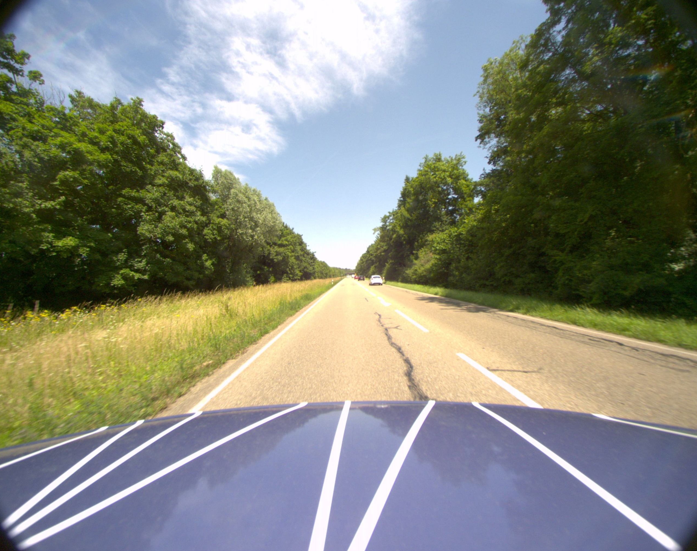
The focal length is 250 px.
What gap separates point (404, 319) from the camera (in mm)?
8864

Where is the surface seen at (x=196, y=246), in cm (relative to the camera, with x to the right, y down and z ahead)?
(-1245, -232, 2032)

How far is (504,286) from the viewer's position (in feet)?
52.8

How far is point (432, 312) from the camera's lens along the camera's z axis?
33.6 feet

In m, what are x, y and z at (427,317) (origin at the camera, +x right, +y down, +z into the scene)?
(2.92, 1.56, 9.15)

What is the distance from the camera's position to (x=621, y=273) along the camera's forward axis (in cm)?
906

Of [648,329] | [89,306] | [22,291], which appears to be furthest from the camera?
[89,306]

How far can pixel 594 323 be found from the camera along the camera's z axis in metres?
6.41

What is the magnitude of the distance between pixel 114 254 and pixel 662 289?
2654cm

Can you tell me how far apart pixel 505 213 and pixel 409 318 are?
10.8m

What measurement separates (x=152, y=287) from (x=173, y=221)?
1289 centimetres

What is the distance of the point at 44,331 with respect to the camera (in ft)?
27.0

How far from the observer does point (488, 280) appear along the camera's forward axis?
701 inches

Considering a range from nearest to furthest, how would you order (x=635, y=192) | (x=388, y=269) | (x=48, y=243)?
(x=635, y=192)
(x=48, y=243)
(x=388, y=269)

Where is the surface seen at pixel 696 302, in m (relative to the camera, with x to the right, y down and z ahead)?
(10.63, 0.83, 7.55)

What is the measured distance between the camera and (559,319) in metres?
7.41

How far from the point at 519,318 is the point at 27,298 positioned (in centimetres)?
2796

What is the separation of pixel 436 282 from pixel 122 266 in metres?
26.3

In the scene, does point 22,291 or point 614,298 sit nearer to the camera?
point 614,298

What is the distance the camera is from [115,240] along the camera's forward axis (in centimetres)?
1799

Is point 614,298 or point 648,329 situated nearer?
point 648,329

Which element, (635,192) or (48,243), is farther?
(48,243)

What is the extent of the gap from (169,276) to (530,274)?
23.9 metres
